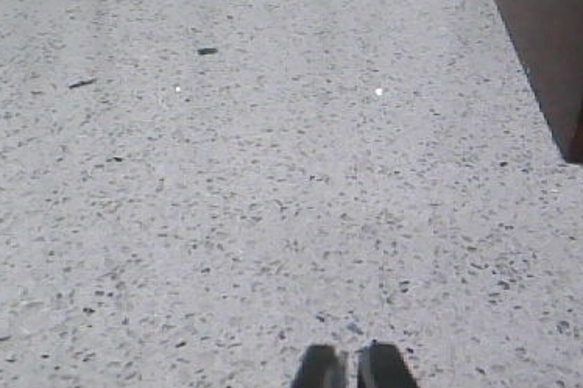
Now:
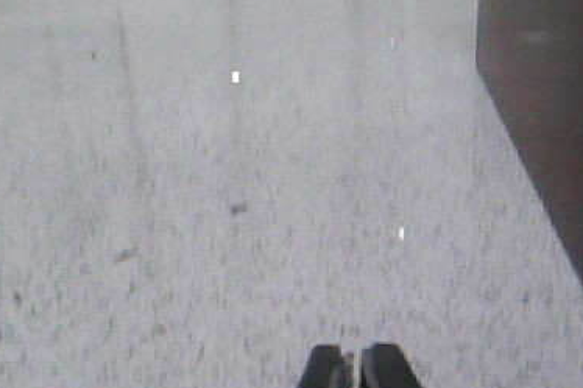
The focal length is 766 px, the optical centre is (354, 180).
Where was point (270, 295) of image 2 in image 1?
[237, 137]
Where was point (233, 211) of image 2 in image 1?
[200, 51]
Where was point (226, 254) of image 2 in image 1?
[192, 93]
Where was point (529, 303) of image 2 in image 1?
[506, 168]
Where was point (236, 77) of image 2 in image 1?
out of view
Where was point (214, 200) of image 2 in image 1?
[181, 38]
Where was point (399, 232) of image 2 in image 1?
[377, 90]
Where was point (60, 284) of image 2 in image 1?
[9, 104]
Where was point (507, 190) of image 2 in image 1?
[491, 61]
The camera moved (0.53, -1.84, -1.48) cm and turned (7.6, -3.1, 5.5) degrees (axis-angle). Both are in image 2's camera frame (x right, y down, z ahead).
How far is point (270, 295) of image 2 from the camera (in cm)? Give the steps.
In image 1: (237, 137)
Lens distortion: small
With the camera's turn undone = (237, 137) rotated by (-7.6, 3.1, -5.5) degrees = (280, 248)
Parallax in y = 248 - 295 = -47 px
Pixels from centre = 248 - 180 = 68 px
Depth = (focal length * move down - pixels from centre * move ahead) / parallax = (766 * (-1.84) - 68 * (-1.48)) / (-47) = (-1409.44 - (-100.64)) / (-47) = -1308.8 / (-47) = 27.8 cm
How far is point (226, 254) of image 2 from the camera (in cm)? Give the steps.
In image 1: (192, 93)
Lens distortion: small
With the camera's turn undone = (192, 93) rotated by (-7.6, 3.1, -5.5) degrees = (233, 209)
Parallax in y = 209 - 254 = -45 px
Pixels from centre = 209 - 180 = 29 px
Depth = (focal length * move down - pixels from centre * move ahead) / parallax = (766 * (-1.84) - 29 * (-1.48)) / (-45) = (-1409.44 - (-42.92)) / (-45) = -1366.52 / (-45) = 30.4 cm
